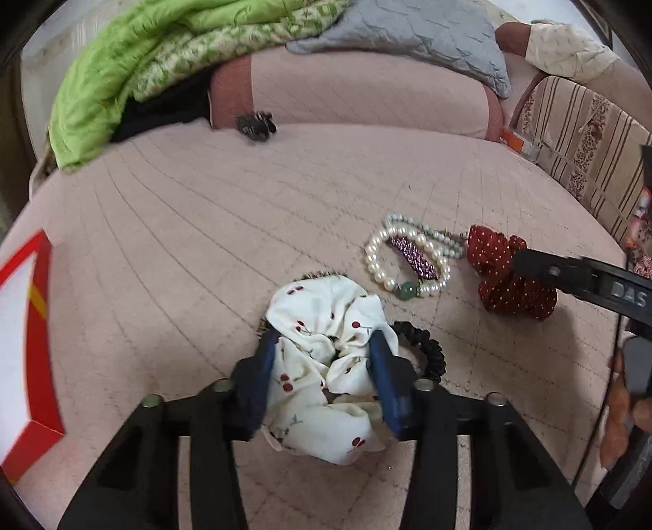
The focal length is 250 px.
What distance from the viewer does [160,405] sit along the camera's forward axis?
0.062 metres

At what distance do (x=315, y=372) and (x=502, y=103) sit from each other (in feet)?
2.965

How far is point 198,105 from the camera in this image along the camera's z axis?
43.3 cm

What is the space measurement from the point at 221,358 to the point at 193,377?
0.021 m

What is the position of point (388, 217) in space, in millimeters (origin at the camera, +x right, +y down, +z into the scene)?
(60, -52, 226)

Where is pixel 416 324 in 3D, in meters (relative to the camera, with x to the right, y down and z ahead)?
(0.060, 0.034, 0.153)

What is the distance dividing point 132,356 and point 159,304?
0.141 feet

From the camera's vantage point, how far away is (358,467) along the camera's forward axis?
0.303 feet

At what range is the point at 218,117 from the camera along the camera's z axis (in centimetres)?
43.6

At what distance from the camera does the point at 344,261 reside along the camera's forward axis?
7.35 inches

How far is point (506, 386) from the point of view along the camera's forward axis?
0.118 meters

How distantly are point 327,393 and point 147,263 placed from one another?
0.175m

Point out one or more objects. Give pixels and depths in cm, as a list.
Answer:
- white cherry-print scrunchie (322,366): 10.5 cm

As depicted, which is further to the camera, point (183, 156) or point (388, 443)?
point (183, 156)

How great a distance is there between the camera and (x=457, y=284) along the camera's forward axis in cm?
17.8

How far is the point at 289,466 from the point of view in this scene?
0.300ft

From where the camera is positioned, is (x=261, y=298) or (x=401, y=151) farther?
(x=401, y=151)

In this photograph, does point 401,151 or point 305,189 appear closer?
point 305,189
